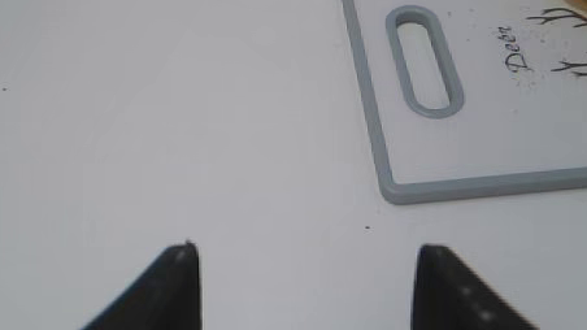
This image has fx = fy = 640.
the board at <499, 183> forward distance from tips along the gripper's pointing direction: 0.25 m
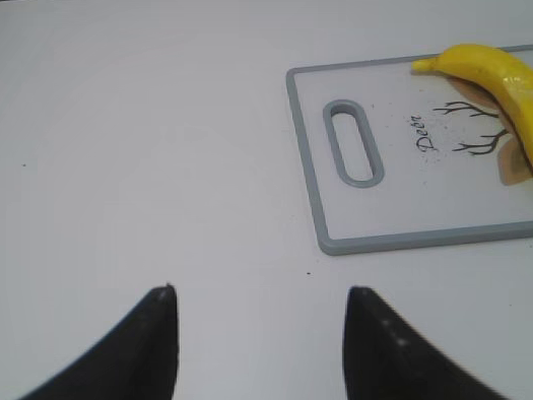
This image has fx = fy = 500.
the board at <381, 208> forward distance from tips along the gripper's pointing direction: 0.27 m
